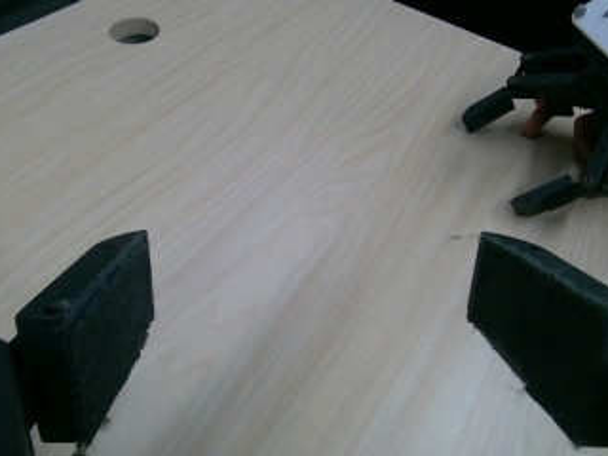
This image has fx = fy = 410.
> Depth of the point at <75, 308> from the viewer? Tell me briefly.
Roughly 0.064 m.
> which of the point at <31, 295> and the point at <223, 166> does the camera see from farther away
Tell me briefly.
Farther: the point at <223, 166>
> please estimate depth for the point at <449, 246>
Tell me briefly.
About 0.298 m.
